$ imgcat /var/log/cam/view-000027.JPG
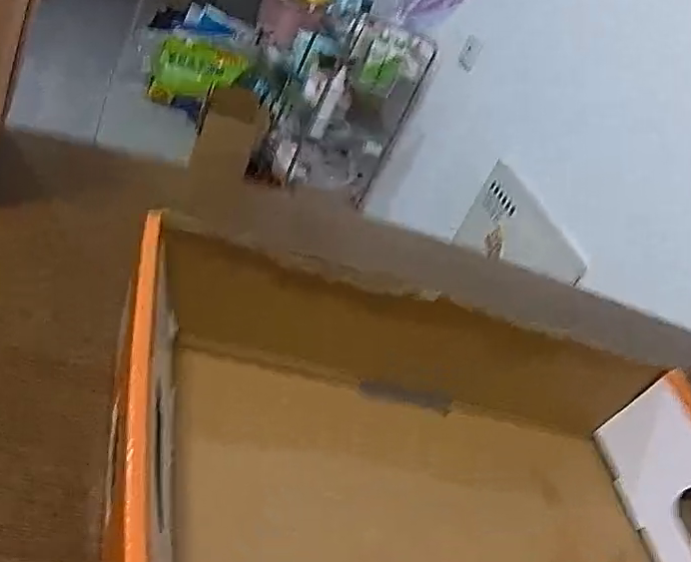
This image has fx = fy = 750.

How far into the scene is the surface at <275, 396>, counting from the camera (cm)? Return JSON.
{"answer_cm": 36.6}
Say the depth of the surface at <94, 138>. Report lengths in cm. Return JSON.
{"answer_cm": 225.4}
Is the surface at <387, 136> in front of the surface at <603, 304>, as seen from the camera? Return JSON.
{"answer": false}
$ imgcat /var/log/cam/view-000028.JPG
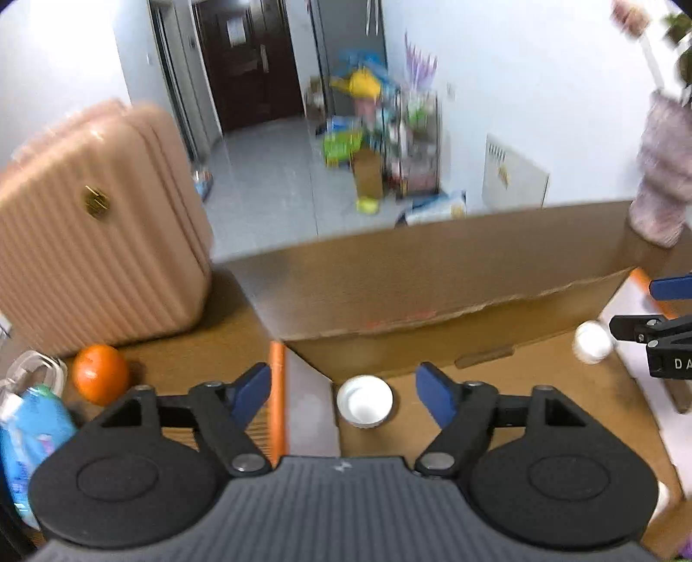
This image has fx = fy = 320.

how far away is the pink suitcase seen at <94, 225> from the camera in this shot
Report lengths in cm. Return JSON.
{"answer_cm": 21.2}
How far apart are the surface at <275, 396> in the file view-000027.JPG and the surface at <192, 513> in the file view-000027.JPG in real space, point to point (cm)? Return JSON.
{"answer_cm": 9.2}
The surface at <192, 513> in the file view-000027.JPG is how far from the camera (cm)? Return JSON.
{"answer_cm": 28.6}
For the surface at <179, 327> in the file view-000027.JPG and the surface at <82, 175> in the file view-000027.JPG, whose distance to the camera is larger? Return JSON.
{"answer": "surface at <82, 175> in the file view-000027.JPG"}
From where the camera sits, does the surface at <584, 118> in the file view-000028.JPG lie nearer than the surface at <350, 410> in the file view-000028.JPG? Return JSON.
{"answer": false}
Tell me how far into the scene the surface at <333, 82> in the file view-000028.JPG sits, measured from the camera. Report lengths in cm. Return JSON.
{"answer_cm": 215.4}
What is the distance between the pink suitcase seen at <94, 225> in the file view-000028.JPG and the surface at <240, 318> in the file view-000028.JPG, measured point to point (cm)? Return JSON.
{"answer_cm": 18.1}
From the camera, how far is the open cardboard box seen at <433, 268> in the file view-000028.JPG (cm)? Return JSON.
{"answer_cm": 35.3}
